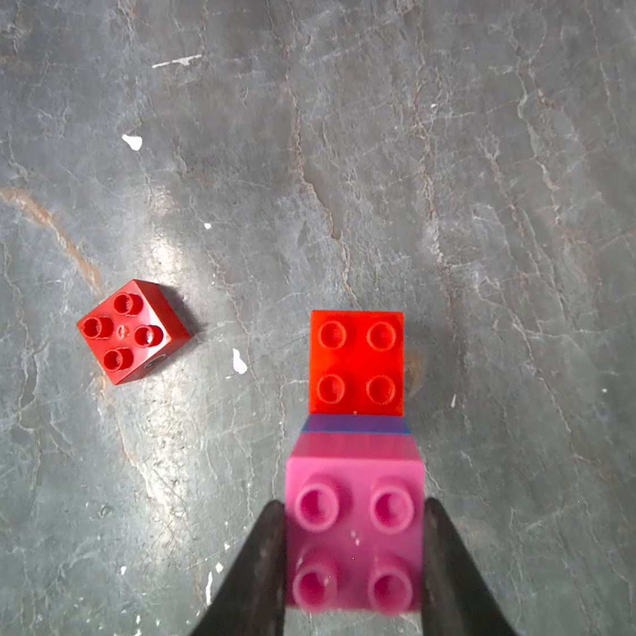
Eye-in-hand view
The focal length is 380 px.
**Question:** How far is the pink brick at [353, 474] from where the fingertips are?
**Answer:** Roughly 1.5 centimetres

